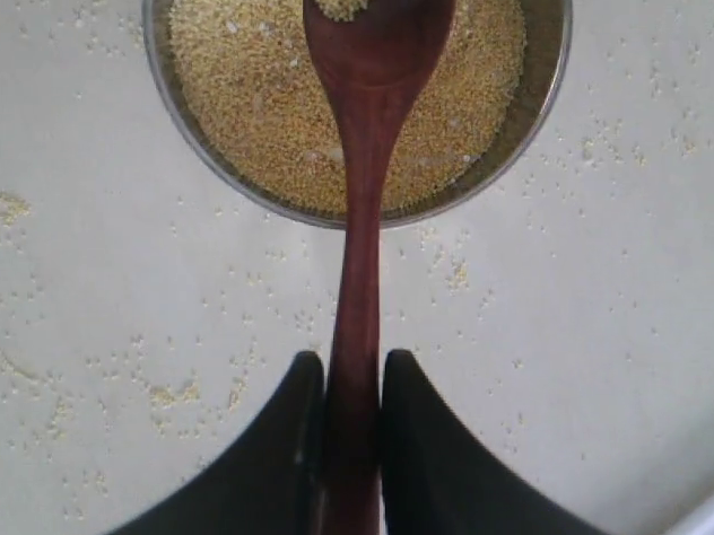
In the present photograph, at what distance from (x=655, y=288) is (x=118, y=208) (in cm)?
24.0

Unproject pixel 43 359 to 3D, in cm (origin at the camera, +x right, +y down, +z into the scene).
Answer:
(-13.7, 4.0, 24.7)

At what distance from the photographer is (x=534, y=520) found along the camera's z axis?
64 mm

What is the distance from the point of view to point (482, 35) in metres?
0.20

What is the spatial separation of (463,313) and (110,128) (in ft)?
0.57

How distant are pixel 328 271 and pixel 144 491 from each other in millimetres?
127

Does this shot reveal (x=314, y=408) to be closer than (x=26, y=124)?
Yes

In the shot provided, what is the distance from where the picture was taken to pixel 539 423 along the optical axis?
256 mm

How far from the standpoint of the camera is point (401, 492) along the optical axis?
0.294ft

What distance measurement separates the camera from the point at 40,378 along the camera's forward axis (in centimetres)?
24.8

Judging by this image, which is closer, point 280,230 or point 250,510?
point 250,510

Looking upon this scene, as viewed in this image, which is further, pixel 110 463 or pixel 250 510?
pixel 110 463

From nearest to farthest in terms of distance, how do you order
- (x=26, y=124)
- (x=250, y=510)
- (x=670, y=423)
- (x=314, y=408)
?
(x=250, y=510)
(x=314, y=408)
(x=26, y=124)
(x=670, y=423)

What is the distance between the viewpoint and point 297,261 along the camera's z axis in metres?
0.25

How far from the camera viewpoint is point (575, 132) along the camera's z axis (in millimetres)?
246

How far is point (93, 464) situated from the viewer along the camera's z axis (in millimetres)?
252

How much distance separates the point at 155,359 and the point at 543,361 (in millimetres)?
173

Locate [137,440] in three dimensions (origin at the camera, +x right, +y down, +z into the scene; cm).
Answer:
(-9.7, 7.6, 25.2)

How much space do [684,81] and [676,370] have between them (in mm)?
129

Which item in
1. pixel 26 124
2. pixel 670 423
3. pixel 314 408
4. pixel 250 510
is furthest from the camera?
pixel 670 423

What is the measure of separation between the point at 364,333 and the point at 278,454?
1.27 inches

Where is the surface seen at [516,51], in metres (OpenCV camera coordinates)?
(0.057, -0.078, 0.198)

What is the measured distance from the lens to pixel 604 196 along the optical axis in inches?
9.80
